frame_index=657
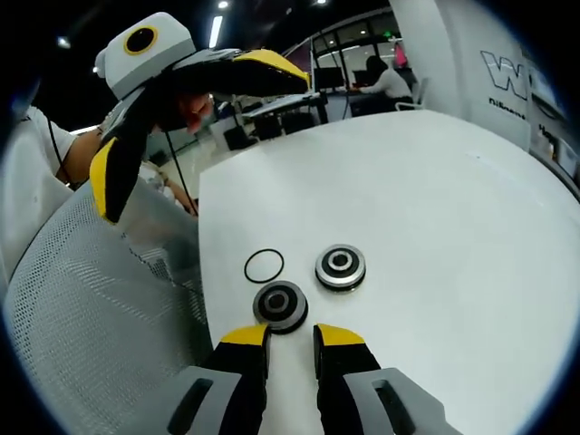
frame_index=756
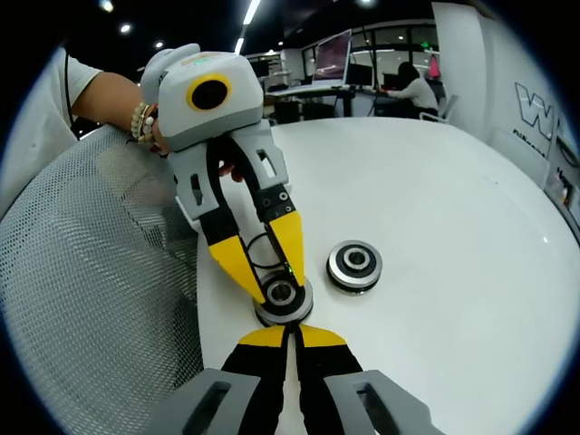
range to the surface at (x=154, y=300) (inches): 5.1
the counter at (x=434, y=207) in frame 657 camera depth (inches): 7.7
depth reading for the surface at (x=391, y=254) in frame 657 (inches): 6.6
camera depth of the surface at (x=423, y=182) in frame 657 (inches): 9.3
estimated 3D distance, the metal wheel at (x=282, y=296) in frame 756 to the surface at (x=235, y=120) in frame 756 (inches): 5.0
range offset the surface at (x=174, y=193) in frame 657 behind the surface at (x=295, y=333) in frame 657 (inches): 27.0
